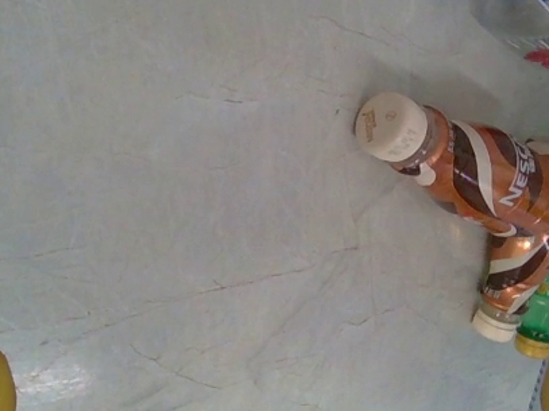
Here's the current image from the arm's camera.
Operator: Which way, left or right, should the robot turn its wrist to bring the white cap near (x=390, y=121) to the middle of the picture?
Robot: Right
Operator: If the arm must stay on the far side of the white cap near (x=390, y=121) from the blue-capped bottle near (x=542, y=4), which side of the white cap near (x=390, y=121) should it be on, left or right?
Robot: Left
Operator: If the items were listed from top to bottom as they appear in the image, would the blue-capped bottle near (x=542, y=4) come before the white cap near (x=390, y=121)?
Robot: Yes
